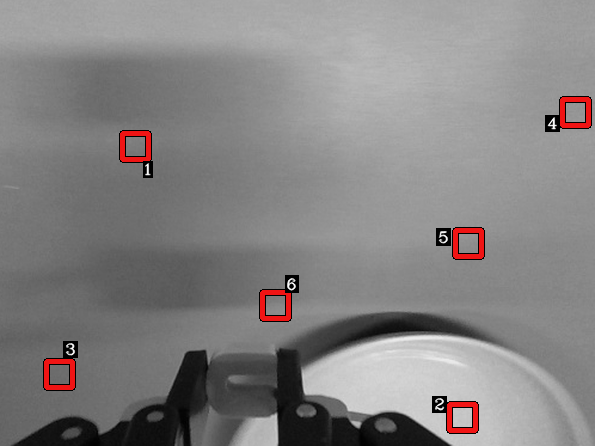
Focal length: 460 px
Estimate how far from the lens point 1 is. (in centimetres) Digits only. 21.1
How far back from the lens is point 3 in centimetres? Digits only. 24.0
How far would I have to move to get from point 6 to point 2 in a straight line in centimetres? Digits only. 12.4
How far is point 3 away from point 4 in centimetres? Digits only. 29.2
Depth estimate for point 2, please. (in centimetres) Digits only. 26.4
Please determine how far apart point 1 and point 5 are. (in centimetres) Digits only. 17.1
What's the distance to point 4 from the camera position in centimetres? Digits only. 22.5
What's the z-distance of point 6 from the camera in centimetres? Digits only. 24.0
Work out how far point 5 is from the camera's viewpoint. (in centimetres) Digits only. 23.9
